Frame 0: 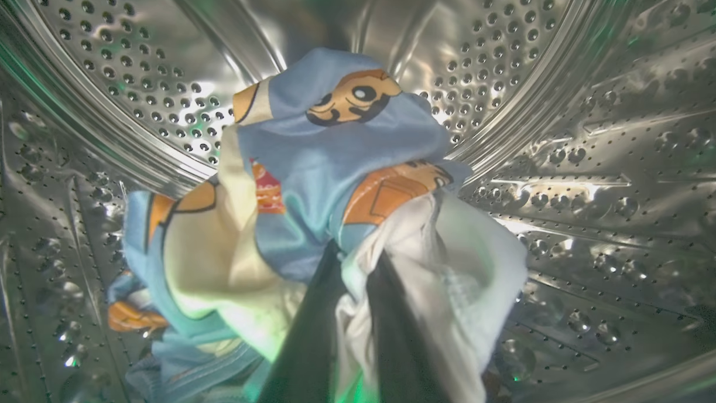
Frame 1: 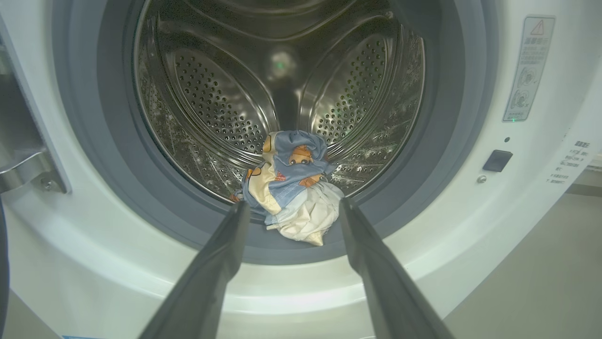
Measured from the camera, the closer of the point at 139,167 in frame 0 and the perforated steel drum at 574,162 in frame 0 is the perforated steel drum at 574,162 in frame 0.
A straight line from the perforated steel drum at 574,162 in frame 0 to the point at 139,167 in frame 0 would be forty-two centimetres long.
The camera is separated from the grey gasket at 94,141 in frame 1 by seventeen centimetres.
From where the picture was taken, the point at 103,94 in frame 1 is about seventeen centimetres away.
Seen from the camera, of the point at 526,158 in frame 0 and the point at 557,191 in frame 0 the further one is the point at 526,158 in frame 0.
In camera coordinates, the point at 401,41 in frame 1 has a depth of forty-six centimetres.
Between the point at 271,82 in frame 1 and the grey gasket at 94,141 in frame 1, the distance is thirty-nine centimetres.
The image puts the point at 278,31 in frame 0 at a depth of twenty-four centimetres.
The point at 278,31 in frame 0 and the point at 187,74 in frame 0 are ten centimetres apart.
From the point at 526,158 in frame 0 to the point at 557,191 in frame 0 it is six centimetres.
